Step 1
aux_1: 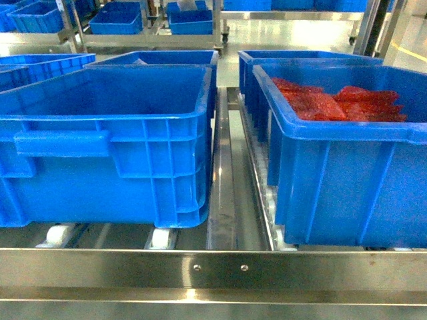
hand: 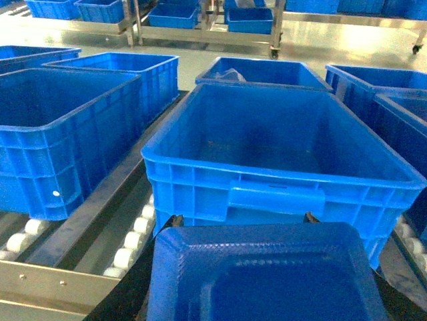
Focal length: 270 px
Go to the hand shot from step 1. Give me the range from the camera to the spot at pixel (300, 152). From where the picture was taken, the spot at pixel (300, 152) is about 0.703 m away.
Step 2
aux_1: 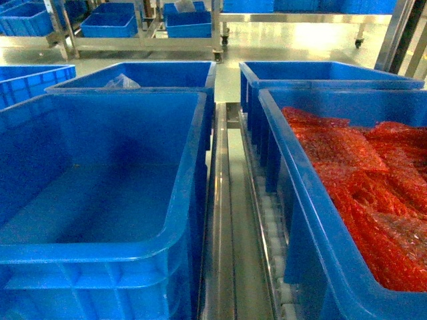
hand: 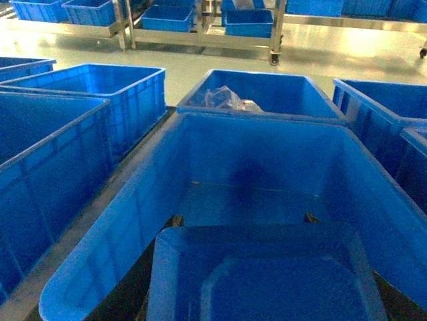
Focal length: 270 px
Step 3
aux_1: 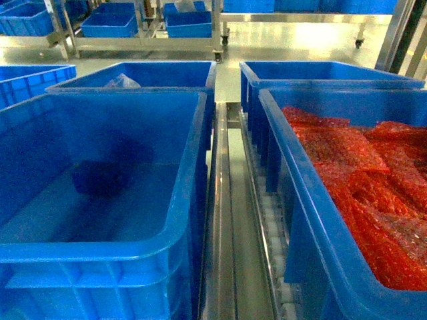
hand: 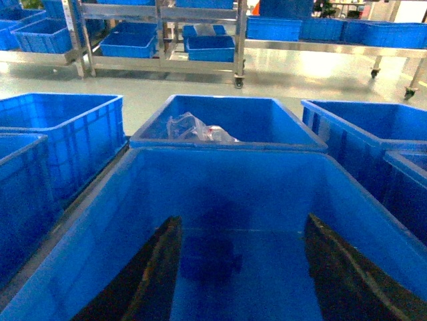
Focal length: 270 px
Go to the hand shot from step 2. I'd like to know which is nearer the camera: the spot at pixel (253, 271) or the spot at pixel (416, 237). Comparing the spot at pixel (253, 271) with the spot at pixel (416, 237), the nearer to the camera is the spot at pixel (253, 271).
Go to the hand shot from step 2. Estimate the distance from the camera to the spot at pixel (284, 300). The camera's distance to the spot at pixel (284, 300) comes out to 0.056 m.
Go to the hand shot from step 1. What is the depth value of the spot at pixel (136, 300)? The camera sees the spot at pixel (136, 300) at a depth of 0.064 m.
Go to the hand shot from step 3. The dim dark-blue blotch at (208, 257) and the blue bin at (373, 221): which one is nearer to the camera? Looking at the dim dark-blue blotch at (208, 257) and the blue bin at (373, 221), what sits nearer the lens is the blue bin.
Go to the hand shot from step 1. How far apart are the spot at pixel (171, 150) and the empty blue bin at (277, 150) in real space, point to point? The straight-line distance between the spot at pixel (171, 150) and the empty blue bin at (277, 150) is 0.371 m.
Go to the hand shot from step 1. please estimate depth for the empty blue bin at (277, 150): The distance between the lens and the empty blue bin at (277, 150) is 0.703 m.
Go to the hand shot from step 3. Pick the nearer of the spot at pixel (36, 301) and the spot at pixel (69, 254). Comparing the spot at pixel (36, 301) and the spot at pixel (69, 254), the smaller distance from the camera belongs to the spot at pixel (36, 301).
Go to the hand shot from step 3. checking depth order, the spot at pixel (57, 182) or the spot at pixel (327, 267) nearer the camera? The spot at pixel (57, 182) and the spot at pixel (327, 267) differ in depth, and the closer of them is the spot at pixel (327, 267).
